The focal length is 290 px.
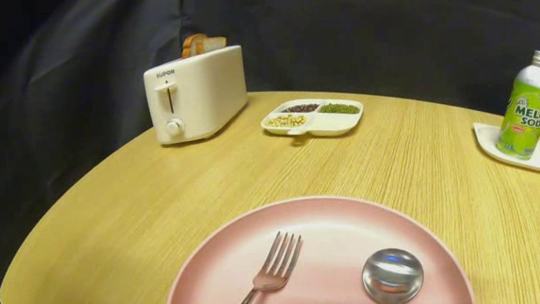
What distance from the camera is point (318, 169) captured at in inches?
13.52

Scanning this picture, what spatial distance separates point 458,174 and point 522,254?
15.3 cm

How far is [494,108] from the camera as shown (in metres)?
0.54

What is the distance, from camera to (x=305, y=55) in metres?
0.77

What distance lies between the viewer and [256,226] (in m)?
0.23

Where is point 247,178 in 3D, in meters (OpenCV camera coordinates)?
(-0.028, 0.035, 0.349)

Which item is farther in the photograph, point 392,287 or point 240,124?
point 240,124

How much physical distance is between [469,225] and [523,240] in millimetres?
57

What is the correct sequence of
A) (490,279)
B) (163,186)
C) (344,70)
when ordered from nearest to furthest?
(490,279), (163,186), (344,70)

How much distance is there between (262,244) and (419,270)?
125mm

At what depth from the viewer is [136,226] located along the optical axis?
29.9 cm

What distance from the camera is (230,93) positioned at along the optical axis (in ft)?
1.76

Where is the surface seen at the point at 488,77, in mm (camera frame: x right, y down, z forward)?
(467, -242, 522)

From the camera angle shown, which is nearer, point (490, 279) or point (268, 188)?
point (490, 279)

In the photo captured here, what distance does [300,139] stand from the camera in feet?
1.43

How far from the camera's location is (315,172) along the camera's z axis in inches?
13.28

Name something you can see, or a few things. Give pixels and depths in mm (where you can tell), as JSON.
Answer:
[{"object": "counter", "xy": [101, 271]}, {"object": "spoon", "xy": [387, 297], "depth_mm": 149}, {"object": "pink plate", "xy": [233, 278], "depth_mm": 195}]

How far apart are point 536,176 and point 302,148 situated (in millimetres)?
334
